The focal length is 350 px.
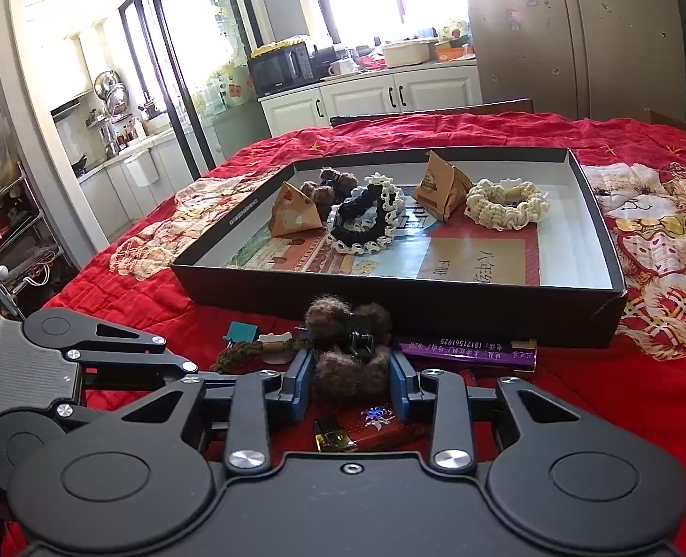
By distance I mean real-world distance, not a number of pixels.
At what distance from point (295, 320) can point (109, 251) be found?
40.4 centimetres

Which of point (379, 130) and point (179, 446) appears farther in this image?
point (379, 130)

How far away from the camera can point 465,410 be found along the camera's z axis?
0.242ft

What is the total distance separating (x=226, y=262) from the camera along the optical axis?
1.034 ft

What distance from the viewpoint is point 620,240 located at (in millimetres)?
205

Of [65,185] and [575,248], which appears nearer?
[575,248]

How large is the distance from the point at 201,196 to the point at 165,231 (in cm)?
11.2

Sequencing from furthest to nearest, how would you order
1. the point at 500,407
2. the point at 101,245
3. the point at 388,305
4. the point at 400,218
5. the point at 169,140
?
the point at 169,140
the point at 101,245
the point at 400,218
the point at 388,305
the point at 500,407

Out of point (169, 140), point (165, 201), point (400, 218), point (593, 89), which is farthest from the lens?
point (169, 140)

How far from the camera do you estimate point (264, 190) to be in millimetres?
372

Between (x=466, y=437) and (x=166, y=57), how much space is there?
2079 mm

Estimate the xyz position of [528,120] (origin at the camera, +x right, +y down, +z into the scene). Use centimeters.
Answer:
(29.5, -25.1, 45.9)

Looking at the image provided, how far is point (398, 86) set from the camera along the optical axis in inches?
62.74

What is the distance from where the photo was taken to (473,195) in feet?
0.859

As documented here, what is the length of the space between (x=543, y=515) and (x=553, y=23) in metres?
1.438

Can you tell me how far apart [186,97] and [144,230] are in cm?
154.4

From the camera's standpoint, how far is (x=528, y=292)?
0.147m

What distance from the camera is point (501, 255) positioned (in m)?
0.225

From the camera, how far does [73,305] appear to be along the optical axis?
359mm

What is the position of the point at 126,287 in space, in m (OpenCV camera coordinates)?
(-0.255, 0.012, 0.356)

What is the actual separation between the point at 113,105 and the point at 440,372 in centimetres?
420.5

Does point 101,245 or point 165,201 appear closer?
point 165,201

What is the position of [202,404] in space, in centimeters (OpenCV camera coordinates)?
(-3.7, 3.3, 8.2)
